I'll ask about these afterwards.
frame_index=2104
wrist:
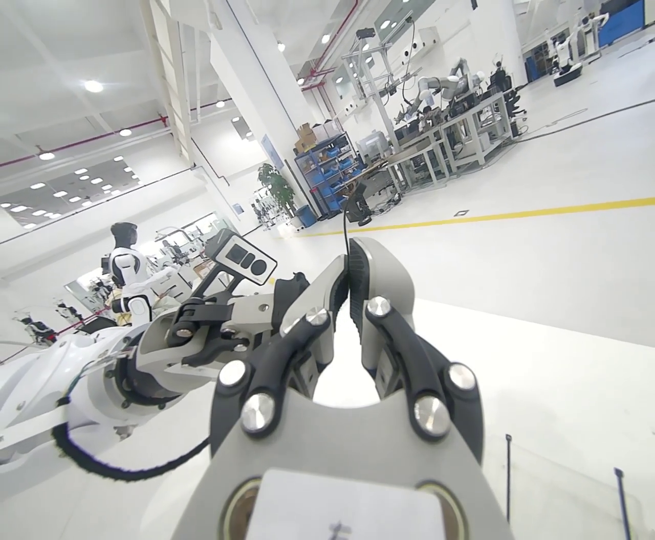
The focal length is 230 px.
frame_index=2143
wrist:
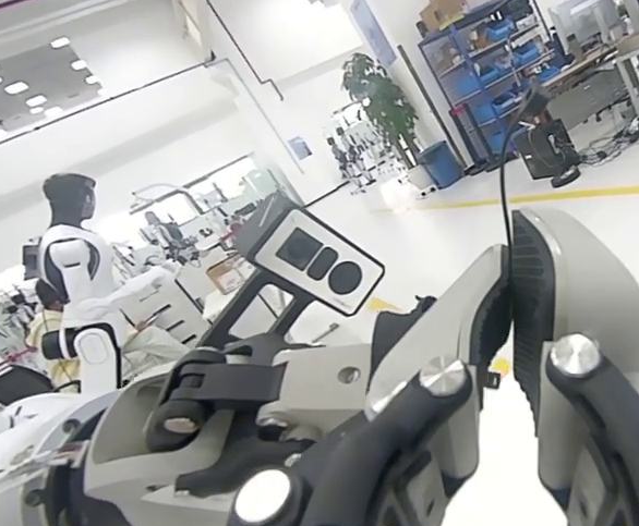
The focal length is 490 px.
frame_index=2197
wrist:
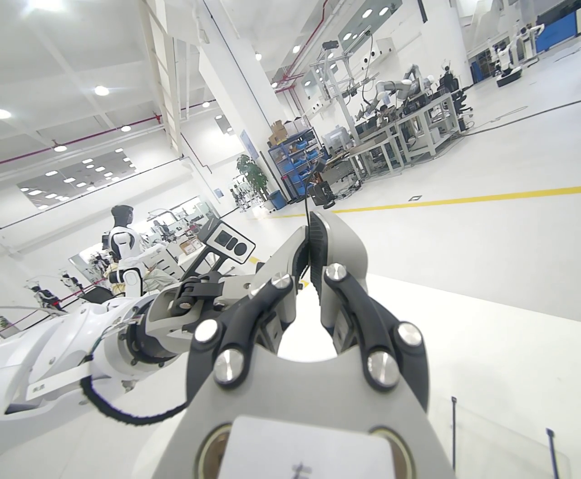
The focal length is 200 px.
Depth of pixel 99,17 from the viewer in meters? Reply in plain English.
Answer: Somewhere near 3.37 m.
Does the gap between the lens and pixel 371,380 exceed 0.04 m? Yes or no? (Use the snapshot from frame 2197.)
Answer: yes
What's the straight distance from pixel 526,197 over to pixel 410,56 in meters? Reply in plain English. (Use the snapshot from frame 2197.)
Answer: The distance is about 5.21 m.
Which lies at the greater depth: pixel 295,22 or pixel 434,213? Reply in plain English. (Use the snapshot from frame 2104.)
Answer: Pixel 295,22 is more distant.
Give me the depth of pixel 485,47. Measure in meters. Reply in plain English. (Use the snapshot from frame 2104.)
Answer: It's roughly 4.57 m from the lens.
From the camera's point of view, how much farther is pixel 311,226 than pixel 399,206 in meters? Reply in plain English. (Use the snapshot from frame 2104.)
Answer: by 1.65 m
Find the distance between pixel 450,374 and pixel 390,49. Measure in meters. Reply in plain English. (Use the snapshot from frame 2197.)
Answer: roughly 6.83 m
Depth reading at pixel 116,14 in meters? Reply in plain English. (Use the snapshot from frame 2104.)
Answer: 3.52 m from the camera.
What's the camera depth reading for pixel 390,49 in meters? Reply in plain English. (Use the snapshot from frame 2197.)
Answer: The camera is 5.02 m from pixel 390,49.
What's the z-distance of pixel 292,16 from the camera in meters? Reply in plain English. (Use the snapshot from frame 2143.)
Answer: It's 6.85 m away.
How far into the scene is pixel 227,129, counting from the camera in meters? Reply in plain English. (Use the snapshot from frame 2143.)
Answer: Close to 7.42 m.
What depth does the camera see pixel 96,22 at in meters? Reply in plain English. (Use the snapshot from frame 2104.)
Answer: Roughly 3.43 m from the viewpoint.
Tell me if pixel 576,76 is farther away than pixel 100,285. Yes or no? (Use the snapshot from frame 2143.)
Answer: yes
